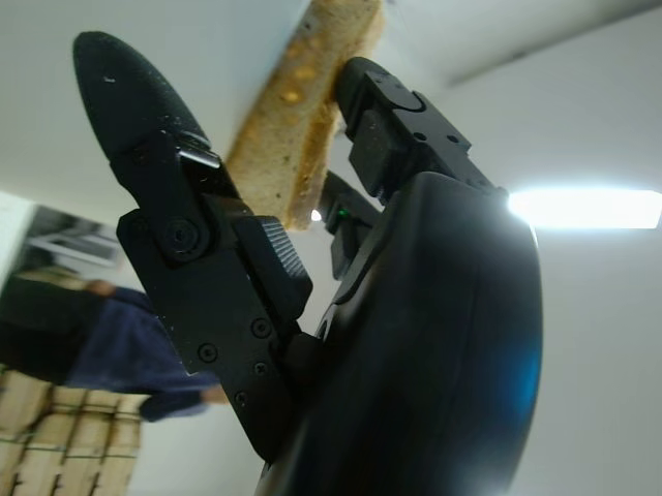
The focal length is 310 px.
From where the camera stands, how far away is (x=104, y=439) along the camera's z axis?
8.297 ft

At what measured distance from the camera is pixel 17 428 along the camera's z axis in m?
2.235

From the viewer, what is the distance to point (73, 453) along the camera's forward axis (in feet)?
7.896

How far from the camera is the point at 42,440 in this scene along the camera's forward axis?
2313 mm

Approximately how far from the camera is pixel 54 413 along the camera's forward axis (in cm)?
239.2

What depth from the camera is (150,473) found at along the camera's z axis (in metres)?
2.708

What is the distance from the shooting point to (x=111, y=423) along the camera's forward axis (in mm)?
2579

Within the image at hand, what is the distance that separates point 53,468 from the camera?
2326mm

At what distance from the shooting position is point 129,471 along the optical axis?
2577 millimetres
